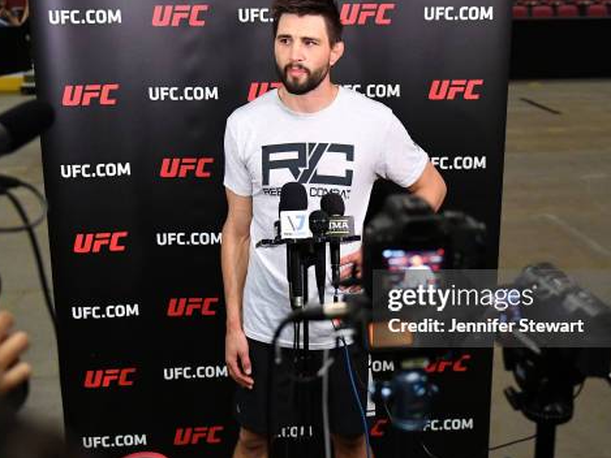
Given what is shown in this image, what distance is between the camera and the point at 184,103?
10.4 feet

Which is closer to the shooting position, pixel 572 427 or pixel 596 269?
pixel 572 427

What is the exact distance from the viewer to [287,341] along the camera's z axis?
273 centimetres

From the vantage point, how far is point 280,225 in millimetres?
2119

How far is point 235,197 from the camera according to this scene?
2.79 metres

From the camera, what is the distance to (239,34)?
3.11 m

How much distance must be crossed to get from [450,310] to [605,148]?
862 cm

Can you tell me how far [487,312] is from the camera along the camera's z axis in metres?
1.78

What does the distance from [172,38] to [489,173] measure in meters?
1.44

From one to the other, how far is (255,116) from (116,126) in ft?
2.37

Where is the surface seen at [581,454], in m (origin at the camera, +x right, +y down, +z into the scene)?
(1.30, 1.06, 3.68)

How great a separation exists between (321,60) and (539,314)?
141 centimetres

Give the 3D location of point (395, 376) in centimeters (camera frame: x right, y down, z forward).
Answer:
(17, 29, 152)

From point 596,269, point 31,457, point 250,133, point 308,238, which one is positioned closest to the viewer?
point 31,457

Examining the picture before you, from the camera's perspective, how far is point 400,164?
2789 mm

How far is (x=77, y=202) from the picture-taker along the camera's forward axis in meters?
3.18

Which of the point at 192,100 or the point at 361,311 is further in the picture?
the point at 192,100

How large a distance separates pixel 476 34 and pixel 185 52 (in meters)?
1.18

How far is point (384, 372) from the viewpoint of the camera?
11.7 ft

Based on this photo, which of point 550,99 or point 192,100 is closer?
point 192,100

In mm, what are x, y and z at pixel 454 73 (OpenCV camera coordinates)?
(614, -644, 3215)

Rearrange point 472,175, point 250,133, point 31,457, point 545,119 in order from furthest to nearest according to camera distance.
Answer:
point 545,119 → point 472,175 → point 250,133 → point 31,457

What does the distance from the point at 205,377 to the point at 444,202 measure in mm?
1309
